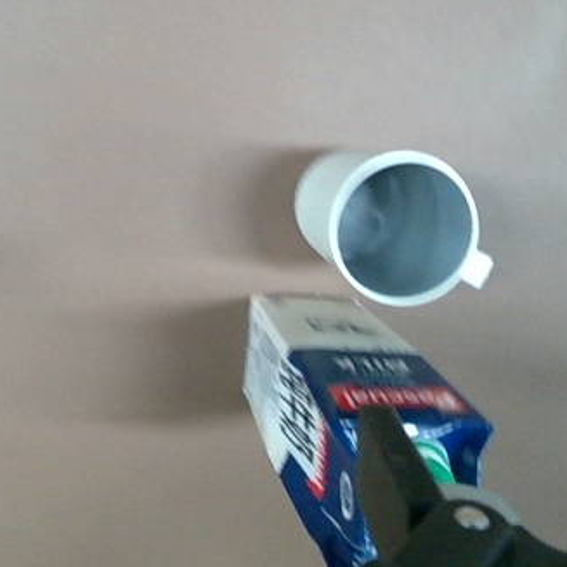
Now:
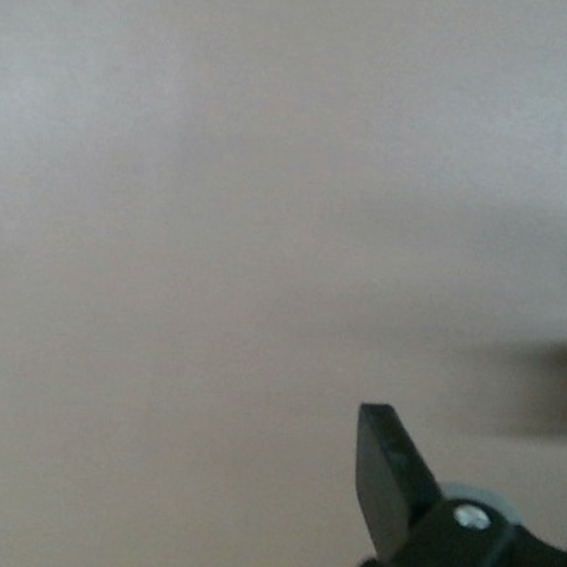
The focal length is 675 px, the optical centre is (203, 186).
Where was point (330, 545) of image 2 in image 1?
out of view
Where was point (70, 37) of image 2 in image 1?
out of view
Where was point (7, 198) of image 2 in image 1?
out of view
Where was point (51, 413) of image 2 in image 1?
out of view
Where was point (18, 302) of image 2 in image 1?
out of view
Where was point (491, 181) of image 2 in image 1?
[86, 90]
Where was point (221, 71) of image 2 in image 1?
out of view
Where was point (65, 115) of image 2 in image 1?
out of view
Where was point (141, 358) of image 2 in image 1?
out of view
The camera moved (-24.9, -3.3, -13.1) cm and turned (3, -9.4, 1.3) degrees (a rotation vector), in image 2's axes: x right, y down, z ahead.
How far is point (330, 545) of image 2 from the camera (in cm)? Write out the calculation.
In image 1: out of view, so can't triangulate
Depth by eye ~ 60.0 cm
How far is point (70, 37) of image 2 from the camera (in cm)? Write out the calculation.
In image 1: out of view, so can't triangulate
Depth by eye ~ 58.3 cm
